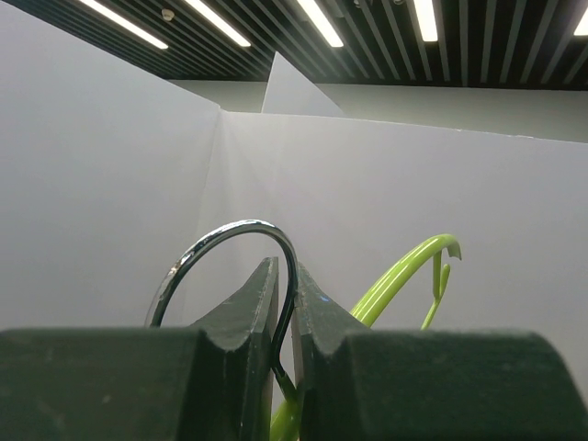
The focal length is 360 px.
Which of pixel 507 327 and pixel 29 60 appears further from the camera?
pixel 507 327

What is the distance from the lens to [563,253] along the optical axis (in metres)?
0.663

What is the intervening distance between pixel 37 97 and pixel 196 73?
12.697ft

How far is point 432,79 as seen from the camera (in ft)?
10.916

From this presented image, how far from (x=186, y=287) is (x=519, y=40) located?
2.832 metres

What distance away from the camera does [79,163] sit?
29.74 inches

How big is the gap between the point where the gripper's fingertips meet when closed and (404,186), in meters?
0.702

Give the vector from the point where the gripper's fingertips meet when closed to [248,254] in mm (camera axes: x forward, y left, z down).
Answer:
(839, 103, 64)

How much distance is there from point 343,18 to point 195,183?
7.417 feet

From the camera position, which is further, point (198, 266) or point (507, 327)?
point (198, 266)

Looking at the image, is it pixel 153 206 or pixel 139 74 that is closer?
pixel 139 74

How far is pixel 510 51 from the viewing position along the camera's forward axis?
262.0 centimetres

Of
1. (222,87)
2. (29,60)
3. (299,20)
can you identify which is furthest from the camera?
(222,87)

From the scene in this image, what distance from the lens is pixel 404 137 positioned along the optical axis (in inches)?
31.25

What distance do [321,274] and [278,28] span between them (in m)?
2.687

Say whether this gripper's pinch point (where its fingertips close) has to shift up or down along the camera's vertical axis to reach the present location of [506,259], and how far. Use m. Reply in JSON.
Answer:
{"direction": "down", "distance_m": 0.052}

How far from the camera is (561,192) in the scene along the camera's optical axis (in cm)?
66.6

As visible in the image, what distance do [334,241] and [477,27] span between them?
95.64 inches

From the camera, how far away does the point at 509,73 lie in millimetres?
2956

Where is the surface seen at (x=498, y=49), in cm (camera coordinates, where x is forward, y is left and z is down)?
(265.9, -158.2, -130.5)

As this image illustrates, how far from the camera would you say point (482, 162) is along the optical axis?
2.376 ft

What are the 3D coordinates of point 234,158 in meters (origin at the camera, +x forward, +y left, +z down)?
(1.013, 0.146, -0.184)

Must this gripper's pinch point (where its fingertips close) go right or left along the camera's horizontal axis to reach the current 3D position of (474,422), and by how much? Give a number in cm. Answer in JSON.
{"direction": "right", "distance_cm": 1.7}

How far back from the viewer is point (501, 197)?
0.709 m

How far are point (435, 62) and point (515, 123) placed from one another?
3.016 feet

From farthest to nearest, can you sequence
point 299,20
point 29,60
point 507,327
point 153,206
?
point 299,20
point 153,206
point 507,327
point 29,60

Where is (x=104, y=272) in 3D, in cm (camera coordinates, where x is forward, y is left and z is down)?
(85.6, 43.6, 11.6)
